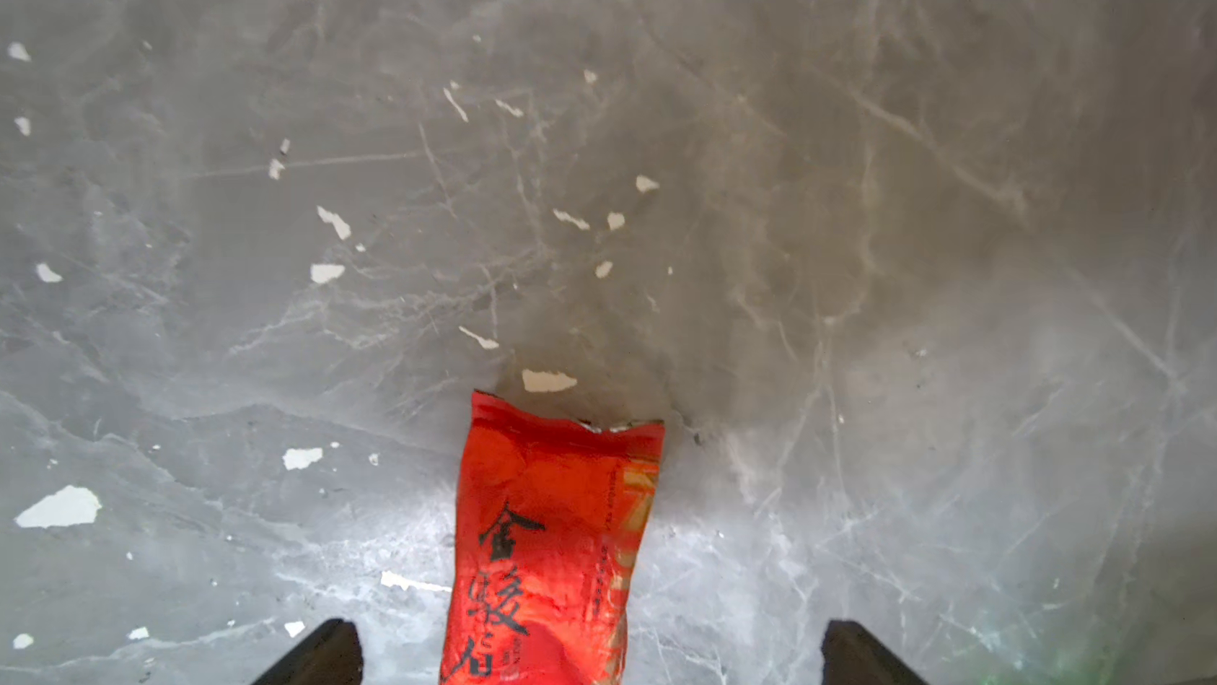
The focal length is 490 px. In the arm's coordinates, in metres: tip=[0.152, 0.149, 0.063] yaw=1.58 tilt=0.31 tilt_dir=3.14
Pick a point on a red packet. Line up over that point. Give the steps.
Red packet: pixel (555, 488)
Spot straight below the gripper: (584, 546)
Gap right in the image: about -0.008 m
Gap up in the image: about 0.014 m
Image right, in the arm's axes = (cos(yaw), sin(yaw)) = (cos(1.58), sin(1.58)) = (-0.009, 1.000)
Image up, in the arm's axes = (-sin(yaw), cos(yaw)) = (-1.000, -0.009)
Move = gap right * image right + gap up * image up = -0.008 * (-0.009, 1.000) + 0.014 * (-1.000, -0.009) = (-0.014, -0.008) m
New position = tip + move = (0.152, 0.149) + (-0.014, -0.008) = (0.138, 0.141) m
Distance to move = sqrt((-0.014)^2 + (-0.008)^2) = 0.016 m
Lined up already (within 0.02 m)? 0.016 < 0.02, so yes
